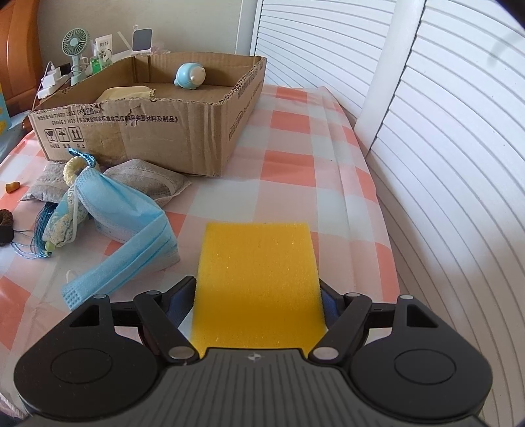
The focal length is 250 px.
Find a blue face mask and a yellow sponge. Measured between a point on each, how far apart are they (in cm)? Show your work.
Blue face mask: at (124, 214), depth ≈ 14.2 cm
Yellow sponge: at (258, 294), depth ≈ 12.3 cm
Gap across the image ≈ 9.5 cm
Depth gap = 14.2 − 12.3 = 1.9 cm
Straight-line distance = √(gap across the image² + depth gap²) = √(9.5² + 1.9²) = 9.7 cm
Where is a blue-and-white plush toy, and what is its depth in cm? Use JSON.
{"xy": [190, 76], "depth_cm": 31.2}
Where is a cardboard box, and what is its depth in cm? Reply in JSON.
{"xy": [181, 129], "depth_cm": 18.0}
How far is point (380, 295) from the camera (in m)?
0.164
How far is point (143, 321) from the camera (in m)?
0.074
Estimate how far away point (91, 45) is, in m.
0.554
